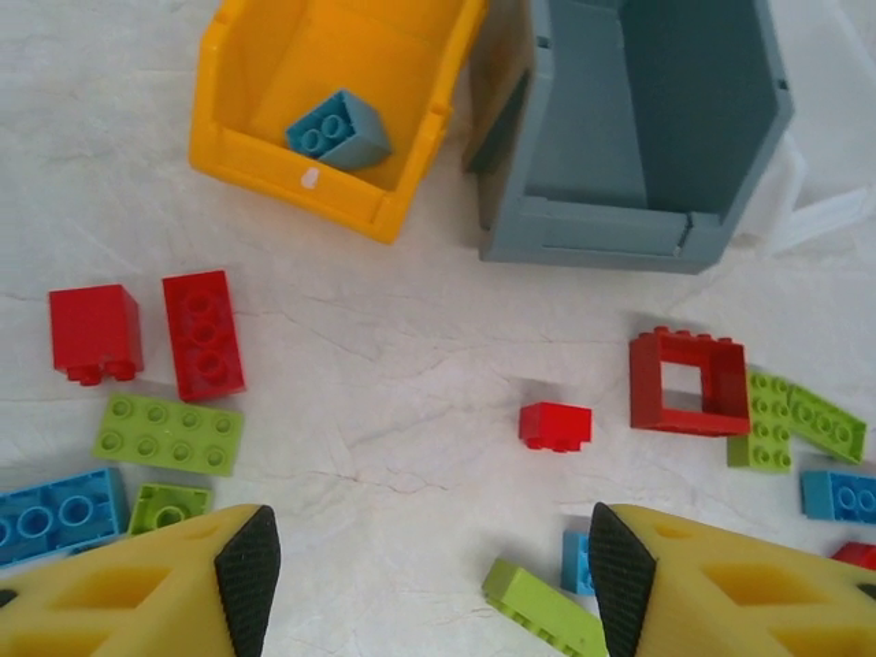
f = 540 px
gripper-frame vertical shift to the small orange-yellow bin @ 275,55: up by 8.1 cm
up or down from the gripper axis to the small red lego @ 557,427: down
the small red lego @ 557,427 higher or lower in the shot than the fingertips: higher
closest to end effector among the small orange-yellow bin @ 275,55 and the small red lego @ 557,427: the small red lego
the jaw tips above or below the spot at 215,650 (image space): above
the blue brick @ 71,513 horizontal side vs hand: left
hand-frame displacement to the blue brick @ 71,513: left by 16.3 cm, down by 10.9 cm, forward by 11.3 cm
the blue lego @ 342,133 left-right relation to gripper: left
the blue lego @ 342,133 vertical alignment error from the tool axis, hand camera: up by 3.9 cm
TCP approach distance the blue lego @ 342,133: 26.0 cm
